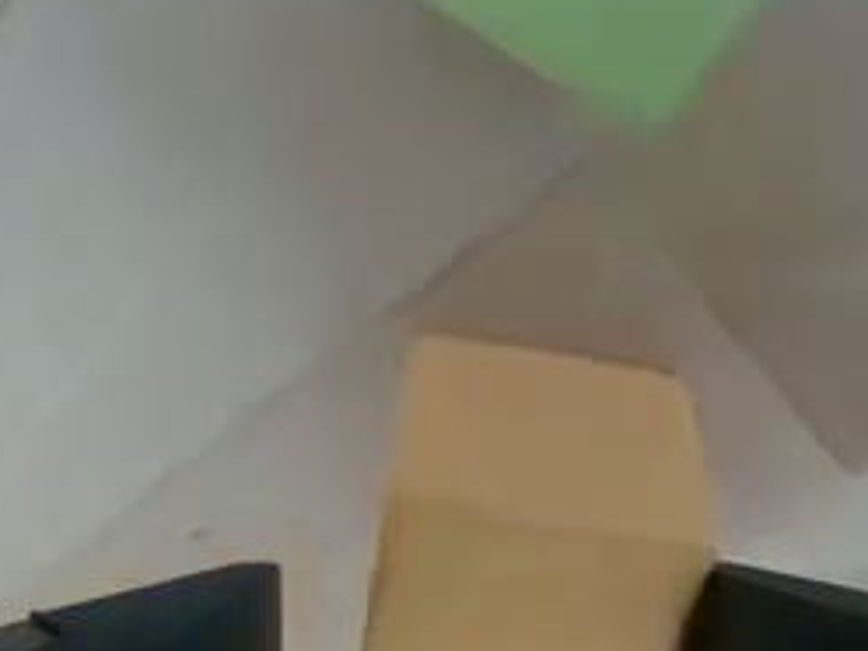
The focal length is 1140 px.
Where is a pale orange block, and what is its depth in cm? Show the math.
Position in the image: (544, 558)
Opposite edges: (383, 531), (697, 584)
Apparent size = √((697 − 383)² + (584 − 531)²) = 318 px
Real size ≈ 2.8 cm
Depth = focal length × real size ÷ apparent size = 1140 × 2.8 ÷ 318 = 10.0 cm
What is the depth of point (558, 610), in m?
0.103
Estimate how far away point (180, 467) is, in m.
0.137
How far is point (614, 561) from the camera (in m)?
0.101
